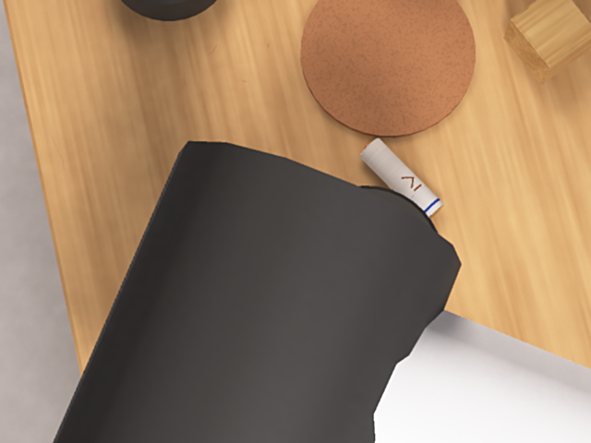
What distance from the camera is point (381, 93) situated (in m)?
0.931

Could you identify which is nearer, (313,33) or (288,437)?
(288,437)

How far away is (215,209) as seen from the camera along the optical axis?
1.266 ft

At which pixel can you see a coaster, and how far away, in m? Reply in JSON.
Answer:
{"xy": [388, 63], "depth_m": 0.935}

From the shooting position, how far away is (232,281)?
377mm

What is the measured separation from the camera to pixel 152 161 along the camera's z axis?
927mm

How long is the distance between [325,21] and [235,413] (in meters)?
0.590

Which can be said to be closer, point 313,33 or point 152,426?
point 152,426

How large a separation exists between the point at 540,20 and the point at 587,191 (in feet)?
0.310

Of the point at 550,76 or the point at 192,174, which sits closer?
the point at 192,174

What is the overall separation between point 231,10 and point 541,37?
0.555ft

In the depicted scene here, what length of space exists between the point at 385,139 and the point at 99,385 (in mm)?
557

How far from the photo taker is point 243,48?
941 mm

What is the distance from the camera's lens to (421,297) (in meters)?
0.393

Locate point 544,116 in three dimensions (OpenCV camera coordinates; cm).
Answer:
(13.4, -5.6, 93.3)

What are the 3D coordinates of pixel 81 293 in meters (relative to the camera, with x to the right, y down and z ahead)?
(-0.112, 0.038, 0.911)

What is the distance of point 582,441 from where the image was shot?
402 mm

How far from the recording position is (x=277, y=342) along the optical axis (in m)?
0.374
